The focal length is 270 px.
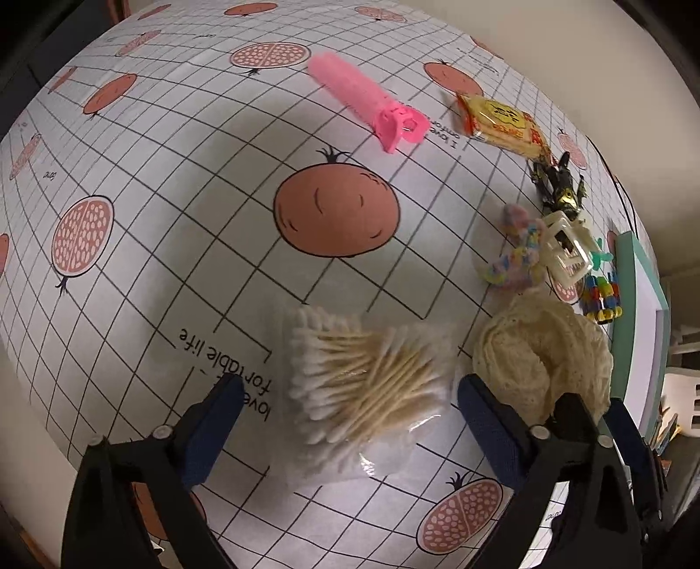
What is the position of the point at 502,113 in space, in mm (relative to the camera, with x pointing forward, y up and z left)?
(147, 148, -120)

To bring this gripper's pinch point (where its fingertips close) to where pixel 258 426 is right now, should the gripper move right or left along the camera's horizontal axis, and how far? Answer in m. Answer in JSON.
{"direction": "left", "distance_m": 0.043}

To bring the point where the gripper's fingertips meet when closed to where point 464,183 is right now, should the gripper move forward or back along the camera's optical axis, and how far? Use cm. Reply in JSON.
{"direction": "forward", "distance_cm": 2.7}

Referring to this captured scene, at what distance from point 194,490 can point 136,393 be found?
0.198 ft

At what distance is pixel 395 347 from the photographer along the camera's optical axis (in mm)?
105

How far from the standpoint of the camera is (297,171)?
13.6 centimetres

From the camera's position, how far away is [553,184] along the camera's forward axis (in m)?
0.162

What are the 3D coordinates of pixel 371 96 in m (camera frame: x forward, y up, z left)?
(0.129, 0.125, -0.013)

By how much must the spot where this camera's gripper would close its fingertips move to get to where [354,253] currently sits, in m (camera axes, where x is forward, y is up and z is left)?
(0.004, 0.059, -0.003)

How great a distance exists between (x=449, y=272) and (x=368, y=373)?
7.9 cm

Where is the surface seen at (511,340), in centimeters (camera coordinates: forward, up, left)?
(11.9, -2.0, -8.3)

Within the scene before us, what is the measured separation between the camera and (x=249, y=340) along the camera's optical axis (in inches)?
4.66

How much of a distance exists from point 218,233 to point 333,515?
16.1cm

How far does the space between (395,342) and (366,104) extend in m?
0.139

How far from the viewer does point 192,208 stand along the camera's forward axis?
0.399 ft

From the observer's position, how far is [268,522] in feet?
0.339

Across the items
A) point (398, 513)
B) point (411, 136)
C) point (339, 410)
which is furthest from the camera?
point (411, 136)

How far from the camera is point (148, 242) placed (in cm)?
11.4

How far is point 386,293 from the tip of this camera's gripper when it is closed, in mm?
43

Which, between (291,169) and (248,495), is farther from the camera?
(291,169)

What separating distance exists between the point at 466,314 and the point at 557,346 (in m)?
0.059

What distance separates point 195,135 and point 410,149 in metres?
0.142

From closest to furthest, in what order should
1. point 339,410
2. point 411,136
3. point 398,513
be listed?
point 339,410, point 398,513, point 411,136

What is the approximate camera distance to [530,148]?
15.8 centimetres

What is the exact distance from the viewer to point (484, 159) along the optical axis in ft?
0.548

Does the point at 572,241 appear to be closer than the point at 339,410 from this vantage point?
No
